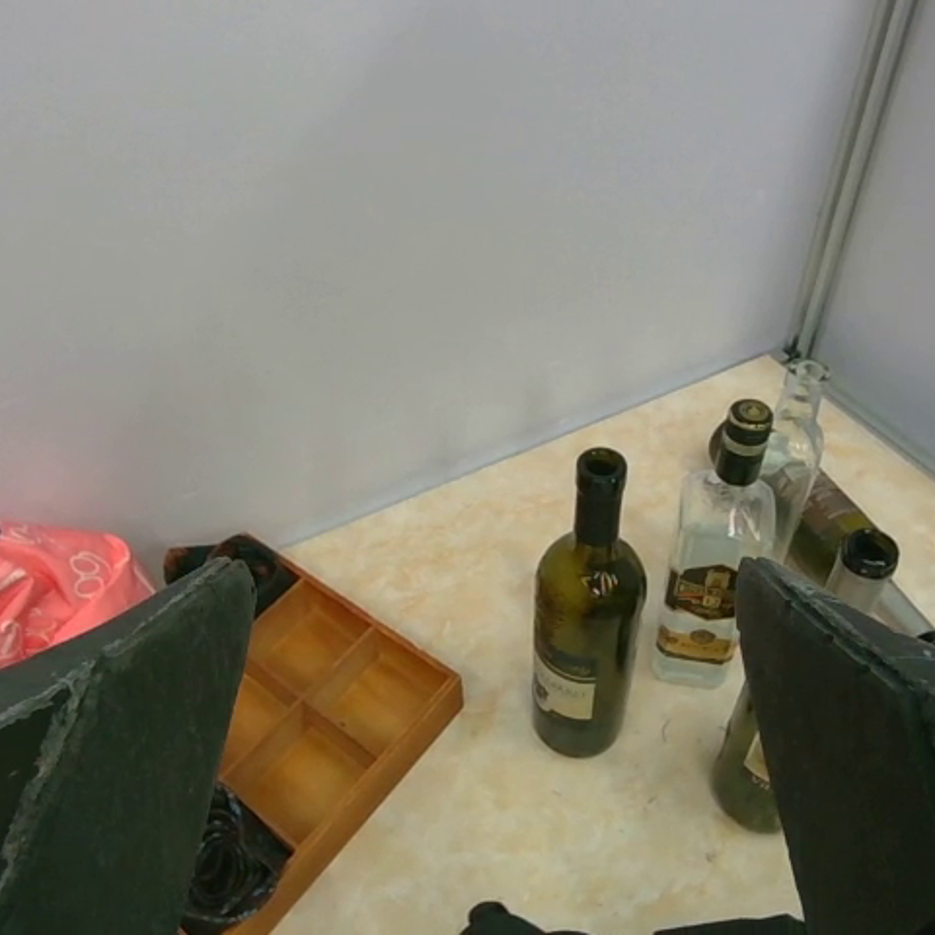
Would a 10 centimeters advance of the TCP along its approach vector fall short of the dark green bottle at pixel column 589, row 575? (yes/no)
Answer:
Yes.
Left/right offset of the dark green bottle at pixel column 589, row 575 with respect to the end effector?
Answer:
Right by 62 millimeters.
